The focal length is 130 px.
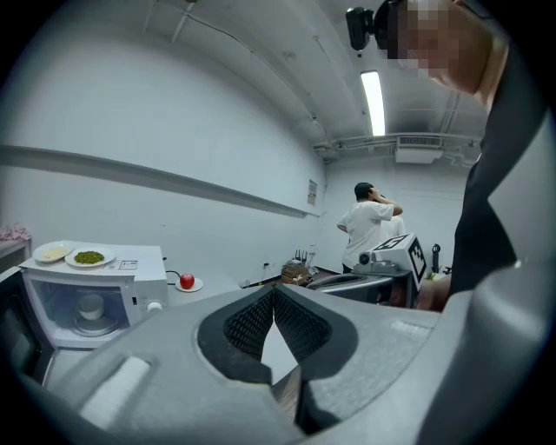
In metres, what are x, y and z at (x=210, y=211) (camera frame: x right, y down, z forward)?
(-0.770, -0.110, 1.425)

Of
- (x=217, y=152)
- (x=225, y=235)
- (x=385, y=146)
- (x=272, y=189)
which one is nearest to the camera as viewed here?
(x=217, y=152)

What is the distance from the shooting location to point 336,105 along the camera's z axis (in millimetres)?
1749

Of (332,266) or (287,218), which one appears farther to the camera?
(332,266)

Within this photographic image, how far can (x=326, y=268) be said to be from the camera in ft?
10.936

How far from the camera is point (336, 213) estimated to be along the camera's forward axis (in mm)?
3246

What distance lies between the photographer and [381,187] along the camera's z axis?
2583 mm

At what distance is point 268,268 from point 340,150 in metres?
3.258

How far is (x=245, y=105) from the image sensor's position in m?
1.389

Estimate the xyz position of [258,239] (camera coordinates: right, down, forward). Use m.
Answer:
(-0.293, 0.288, 2.030)

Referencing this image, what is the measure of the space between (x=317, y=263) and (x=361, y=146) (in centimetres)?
314.9

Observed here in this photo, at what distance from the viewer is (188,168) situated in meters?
1.075

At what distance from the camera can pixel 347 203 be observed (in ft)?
10.139

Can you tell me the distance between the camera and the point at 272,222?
87.34 inches

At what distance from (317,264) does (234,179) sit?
3.089 meters

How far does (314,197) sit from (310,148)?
45.59 inches

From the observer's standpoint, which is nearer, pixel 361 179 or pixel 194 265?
pixel 194 265
